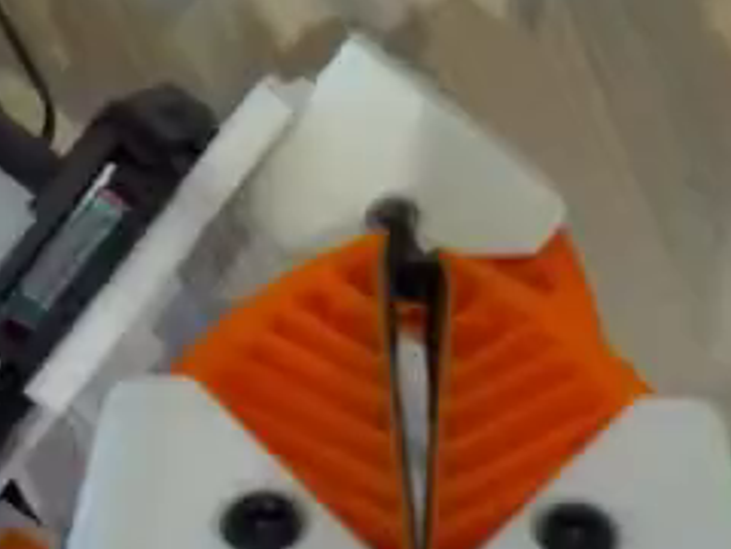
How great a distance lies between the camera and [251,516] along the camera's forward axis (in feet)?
0.467

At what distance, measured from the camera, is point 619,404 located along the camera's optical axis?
160mm

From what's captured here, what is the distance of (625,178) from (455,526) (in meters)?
0.253

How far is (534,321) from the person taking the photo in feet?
0.569

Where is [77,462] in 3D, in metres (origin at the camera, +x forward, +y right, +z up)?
(0.439, -0.111, -0.072)

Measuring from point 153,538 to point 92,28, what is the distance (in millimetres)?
278

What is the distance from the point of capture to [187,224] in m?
0.193

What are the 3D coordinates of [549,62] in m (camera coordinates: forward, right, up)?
(0.362, 0.061, 0.070)

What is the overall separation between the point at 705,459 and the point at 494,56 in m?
0.238

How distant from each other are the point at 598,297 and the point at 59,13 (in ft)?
0.688

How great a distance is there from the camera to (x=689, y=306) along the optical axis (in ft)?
1.252

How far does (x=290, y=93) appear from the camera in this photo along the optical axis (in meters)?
0.199

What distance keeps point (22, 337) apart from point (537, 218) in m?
0.096

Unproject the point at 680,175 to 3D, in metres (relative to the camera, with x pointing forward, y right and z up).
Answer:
(0.367, 0.105, 0.033)

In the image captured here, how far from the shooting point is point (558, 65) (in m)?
0.362

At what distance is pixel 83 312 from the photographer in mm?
198

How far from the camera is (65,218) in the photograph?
0.639ft

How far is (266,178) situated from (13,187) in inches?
1.76
